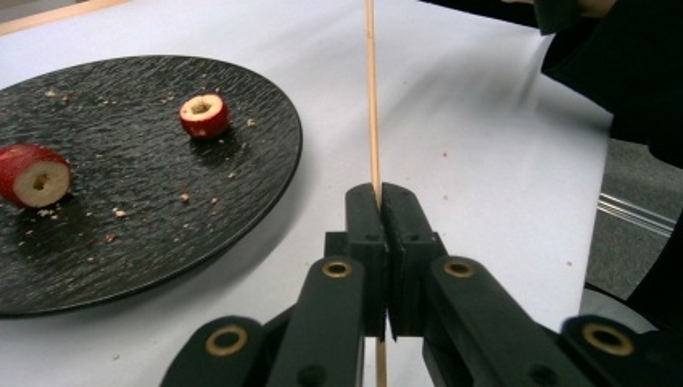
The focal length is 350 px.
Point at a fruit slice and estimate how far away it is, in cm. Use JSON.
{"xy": [34, 168], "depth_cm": 16.6}
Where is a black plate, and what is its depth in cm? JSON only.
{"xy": [95, 108], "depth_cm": 23.7}
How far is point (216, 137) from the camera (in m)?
0.225
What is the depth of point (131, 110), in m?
0.241
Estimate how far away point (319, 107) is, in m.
0.274
